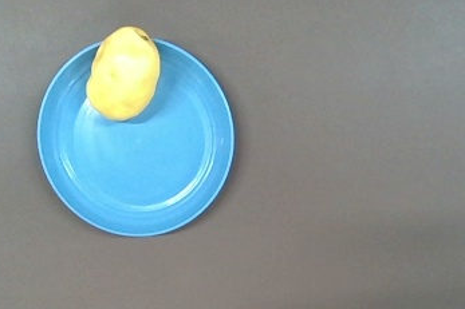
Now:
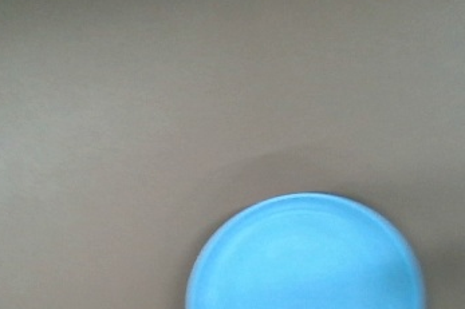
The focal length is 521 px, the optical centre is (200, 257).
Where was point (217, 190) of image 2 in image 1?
[81, 22]
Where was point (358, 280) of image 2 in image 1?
[194, 117]
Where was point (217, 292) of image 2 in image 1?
[73, 113]
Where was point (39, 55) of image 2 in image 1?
out of view
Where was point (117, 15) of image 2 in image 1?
out of view
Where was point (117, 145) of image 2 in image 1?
out of view
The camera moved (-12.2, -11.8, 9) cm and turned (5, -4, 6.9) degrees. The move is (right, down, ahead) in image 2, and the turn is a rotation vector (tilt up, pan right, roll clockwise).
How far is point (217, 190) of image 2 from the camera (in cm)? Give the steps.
In image 1: (81, 22)
Lens distortion: small
Corrected for the turn = (81, 22) rotated by (-5, 4, -6.9) degrees = (99, 91)
Shift in x = 99 - 217 = -118 px
Pixels from centre = 99 - 200 = -101 px
Depth = (focal length * move right - pixels from centre * move ahead) / shift = (521 * (-12.2) - (-101) * 9) / (-118) = (-6356.2 - (-909)) / (-118) = -5447.2 / (-118) = 46.2 cm
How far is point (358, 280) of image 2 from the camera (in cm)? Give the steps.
In image 1: (194, 117)
Lens distortion: small
Corrected for the turn = (194, 117) rotated by (-5, 4, -6.9) degrees = (216, 164)
Shift in x = 216 - 358 = -142 px
Pixels from centre = 216 - 200 = 16 px
Depth = (focal length * move right - pixels from centre * move ahead) / shift = (521 * (-12.2) - 16 * 9) / (-142) = (-6356.2 - 144) / (-142) = -6500.2 / (-142) = 45.8 cm
